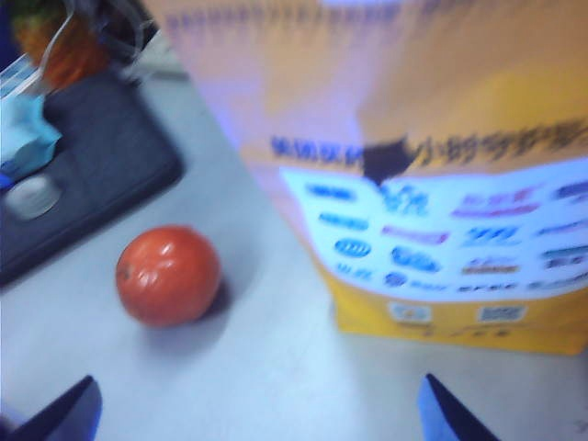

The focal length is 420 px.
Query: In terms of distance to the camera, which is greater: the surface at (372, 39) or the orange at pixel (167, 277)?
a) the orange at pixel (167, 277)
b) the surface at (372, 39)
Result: a
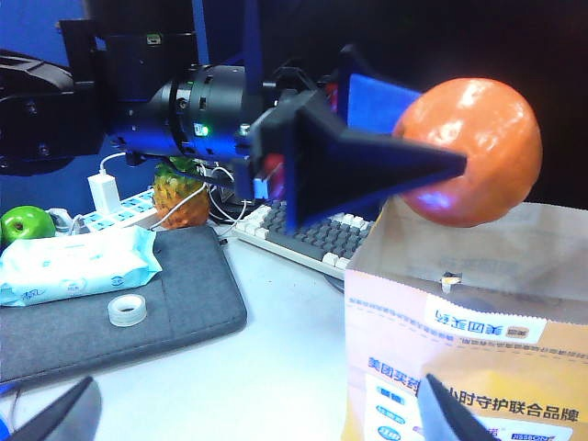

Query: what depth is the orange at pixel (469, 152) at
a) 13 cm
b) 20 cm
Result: b
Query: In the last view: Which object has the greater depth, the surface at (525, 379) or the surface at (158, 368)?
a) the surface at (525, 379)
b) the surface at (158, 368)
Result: b
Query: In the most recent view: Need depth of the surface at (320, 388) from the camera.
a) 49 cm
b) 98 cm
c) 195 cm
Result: a
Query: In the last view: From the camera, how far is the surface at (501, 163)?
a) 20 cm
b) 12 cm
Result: a
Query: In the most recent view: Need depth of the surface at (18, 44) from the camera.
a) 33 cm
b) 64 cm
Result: b
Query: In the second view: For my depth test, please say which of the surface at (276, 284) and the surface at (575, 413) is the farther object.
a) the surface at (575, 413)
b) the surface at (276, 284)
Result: b
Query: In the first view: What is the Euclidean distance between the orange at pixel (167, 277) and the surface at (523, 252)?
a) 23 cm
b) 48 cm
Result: a
